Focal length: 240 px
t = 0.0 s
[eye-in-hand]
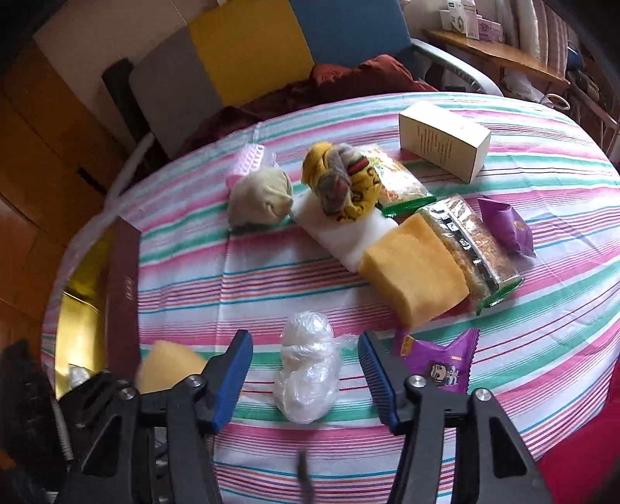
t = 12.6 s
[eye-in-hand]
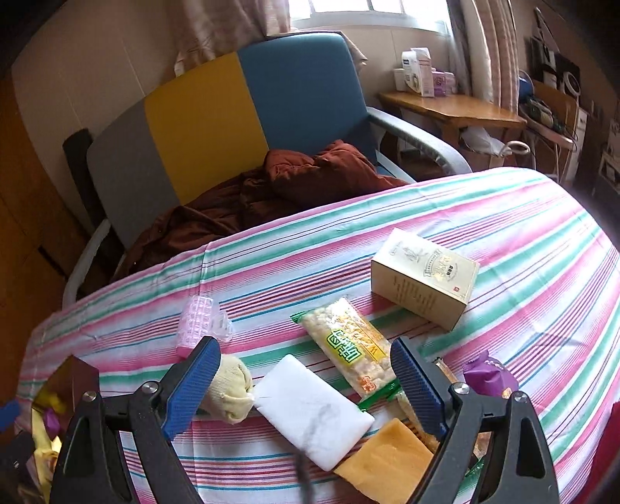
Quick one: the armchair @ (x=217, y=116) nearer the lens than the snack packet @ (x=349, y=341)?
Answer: No
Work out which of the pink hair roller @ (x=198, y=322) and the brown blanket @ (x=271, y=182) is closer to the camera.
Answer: The pink hair roller
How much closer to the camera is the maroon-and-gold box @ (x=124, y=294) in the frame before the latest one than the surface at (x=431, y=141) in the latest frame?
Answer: 23 centimetres
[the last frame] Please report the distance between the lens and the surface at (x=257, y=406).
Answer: 18 centimetres
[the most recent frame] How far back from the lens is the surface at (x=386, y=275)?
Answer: 21 centimetres
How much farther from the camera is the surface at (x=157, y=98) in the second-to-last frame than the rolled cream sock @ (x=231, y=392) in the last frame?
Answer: 50 centimetres
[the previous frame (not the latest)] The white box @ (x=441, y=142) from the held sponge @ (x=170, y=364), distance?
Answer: 31 centimetres
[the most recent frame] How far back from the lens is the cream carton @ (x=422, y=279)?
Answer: 18 centimetres
